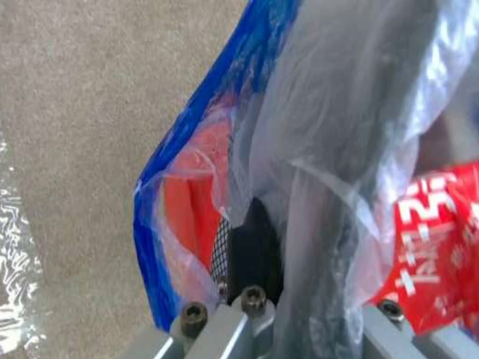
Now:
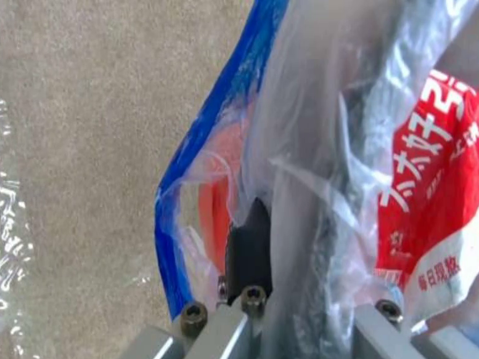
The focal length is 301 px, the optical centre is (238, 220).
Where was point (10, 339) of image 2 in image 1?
[26, 354]
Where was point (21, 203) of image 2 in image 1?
[24, 218]
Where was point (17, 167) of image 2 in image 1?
[17, 183]
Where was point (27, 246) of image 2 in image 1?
[34, 260]
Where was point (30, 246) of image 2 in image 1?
[37, 259]
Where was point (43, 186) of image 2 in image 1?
[44, 198]
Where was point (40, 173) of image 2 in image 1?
[40, 186]
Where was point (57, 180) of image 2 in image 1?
[57, 191]
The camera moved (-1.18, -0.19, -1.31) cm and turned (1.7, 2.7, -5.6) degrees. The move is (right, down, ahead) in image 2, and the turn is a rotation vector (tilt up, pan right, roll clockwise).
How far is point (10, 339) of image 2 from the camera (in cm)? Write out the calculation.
Match in image 1: (26, 354)
Lens distortion: small, but non-square pixels can throw off triangulation
Depth by eye ≈ 37.0 cm
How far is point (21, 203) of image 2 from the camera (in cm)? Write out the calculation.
Match in image 1: (24, 218)
Lens distortion: small
With the camera's turn undone = (24, 218) rotated by (-1.7, -2.7, 5.6) degrees = (3, 205)
Disparity in x = 3 - 21 = -18 px
Pixels from centre = 3 - 238 = -235 px
Depth = (focal length · move right - pixels from centre · move ahead) / disparity = (301 · (-1.18) - (-235) · (-1.31)) / (-18) = (-355.18 - 307.85) / (-18) = -663.03 / (-18) = 36.8 cm
